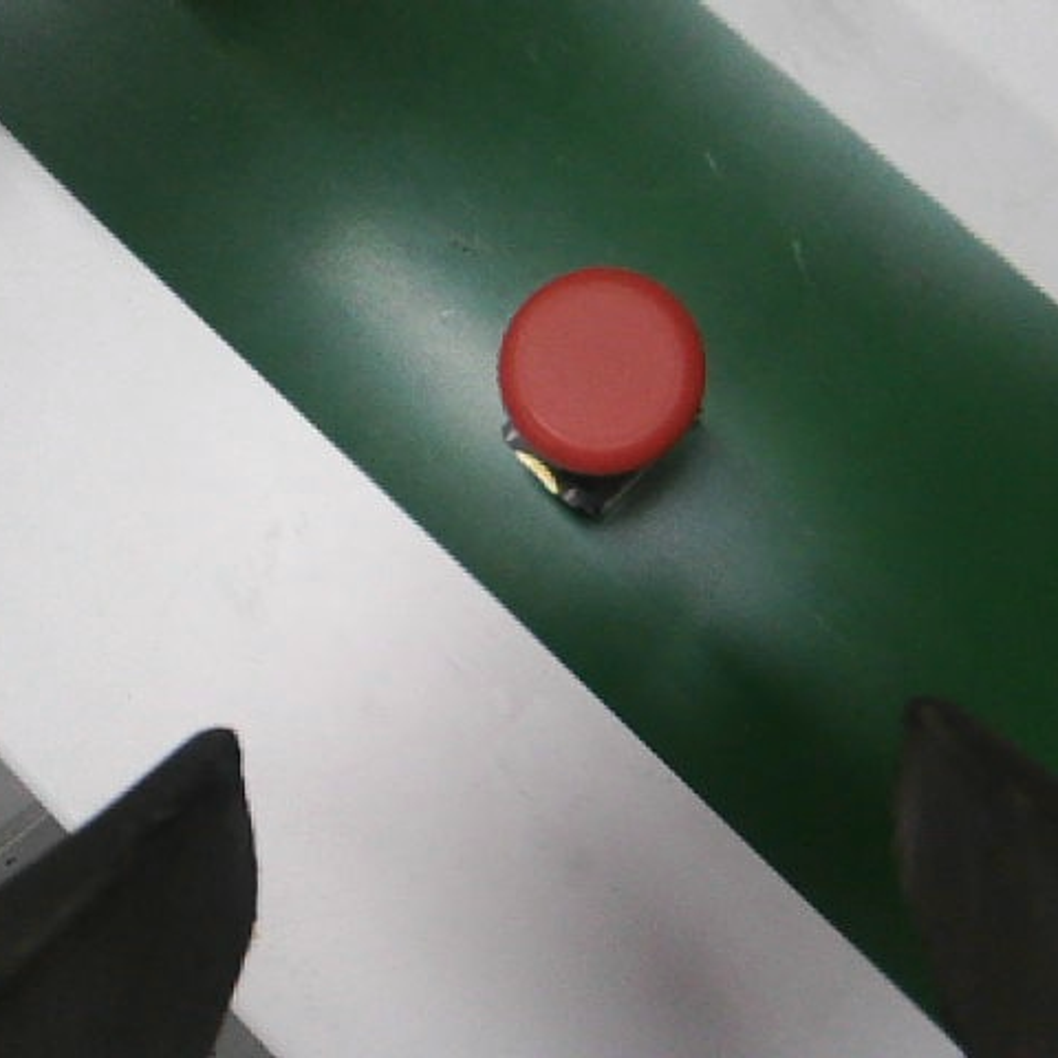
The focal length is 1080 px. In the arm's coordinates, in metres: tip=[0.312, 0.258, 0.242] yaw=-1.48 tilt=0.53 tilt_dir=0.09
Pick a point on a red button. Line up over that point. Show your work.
Red button: at (600, 351)
Spot straight below the gripper: (586, 732)
Offset right in the picture ≈ 0.004 m
Offset up in the picture ≈ 0.069 m
Picture right, in the arm's axes = (cos(yaw), sin(yaw)) = (cos(-1.48), sin(-1.48)) = (0.091, -0.996)
Picture up, in the arm's axes = (-sin(yaw), cos(yaw)) = (0.996, 0.091)
Move = offset right × picture right + offset up × picture up = 0.004 × (0.091, -0.996) + 0.069 × (0.996, 0.091) = (0.069, 0.002) m
Goal = tip + move = (0.312, 0.258) + (0.069, 0.002) = (0.381, 0.260) m
Distance to move = √(0.069² + 0.002²) = 0.069 m
Lined up before the move (within 0.02 m)? 0.069 ≥ 0.02, so no
